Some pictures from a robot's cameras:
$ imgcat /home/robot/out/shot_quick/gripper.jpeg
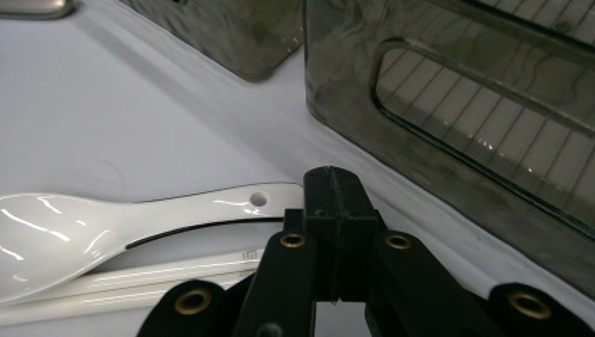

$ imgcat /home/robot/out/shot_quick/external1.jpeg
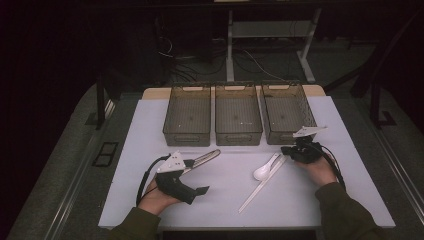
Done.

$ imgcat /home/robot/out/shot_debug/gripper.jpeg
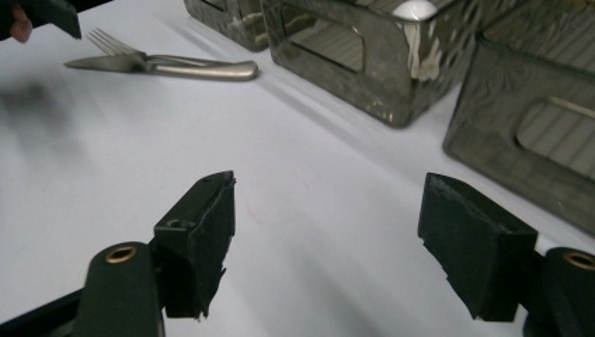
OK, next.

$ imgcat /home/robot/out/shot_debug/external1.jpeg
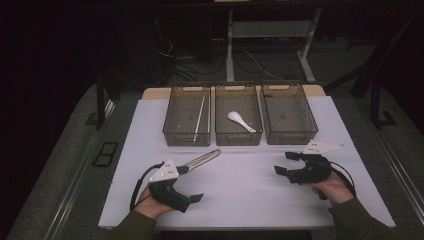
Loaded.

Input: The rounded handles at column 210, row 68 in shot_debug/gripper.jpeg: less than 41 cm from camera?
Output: yes
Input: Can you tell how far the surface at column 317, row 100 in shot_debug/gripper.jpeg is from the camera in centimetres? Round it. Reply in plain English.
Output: Looks like 24 cm.
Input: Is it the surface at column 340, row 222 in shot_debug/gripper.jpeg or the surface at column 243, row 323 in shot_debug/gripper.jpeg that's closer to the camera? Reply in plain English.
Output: The surface at column 243, row 323 in shot_debug/gripper.jpeg.
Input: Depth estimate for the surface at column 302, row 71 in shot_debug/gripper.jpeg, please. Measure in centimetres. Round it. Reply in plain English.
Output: Depth: 26 cm.
